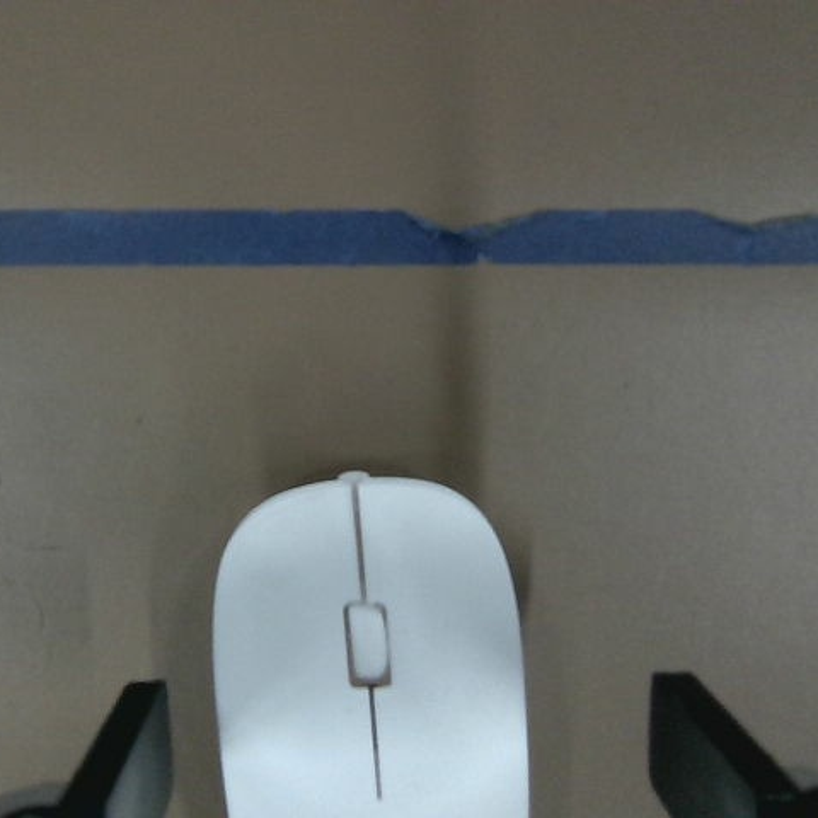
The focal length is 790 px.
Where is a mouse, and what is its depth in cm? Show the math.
Position in the image: (370, 656)
Endpoints: (213, 645), (520, 645)
Size in the image = 520 - 213 = 307 px
Physical size ≈ 5.5 cm
Depth = focal length × physical size / size in the image = 790 × 5.5 / 307 = 14.2 cm
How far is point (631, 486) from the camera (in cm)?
15.8
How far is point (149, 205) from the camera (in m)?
0.141
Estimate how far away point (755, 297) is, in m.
0.149
